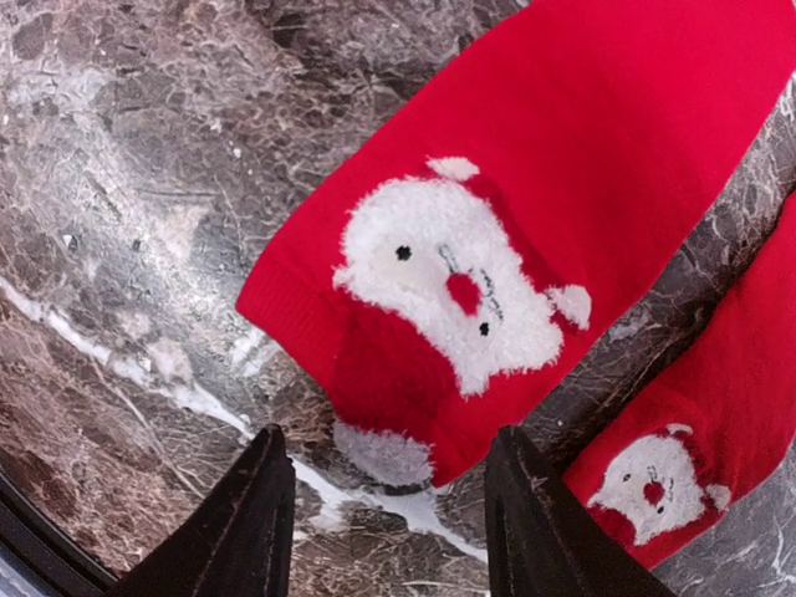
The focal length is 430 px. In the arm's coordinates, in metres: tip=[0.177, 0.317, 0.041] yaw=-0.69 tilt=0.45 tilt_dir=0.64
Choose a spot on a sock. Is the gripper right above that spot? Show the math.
Sock: at (460, 264)
Spot straight below the gripper: (382, 413)
Gap right in the image ≈ 0.018 m
Gap up in the image ≈ 0.034 m
Image right, in the arm's axes = (cos(yaw), sin(yaw)) = (cos(-0.69), sin(-0.69)) = (0.771, -0.637)
Image up, in the arm's axes = (-sin(yaw), cos(yaw)) = (0.637, 0.771)
Move = gap right · image right + gap up · image up = 0.018 · (0.771, -0.637) + 0.034 · (0.637, 0.771) = (0.036, 0.015) m
New position = tip + move = (0.177, 0.317) + (0.036, 0.015) = (0.213, 0.332) m
Length of the move = √(0.036² + 0.015²) = 0.039 m
Lined up (within 0.02 m)? 0.039 ≥ 0.02, so no
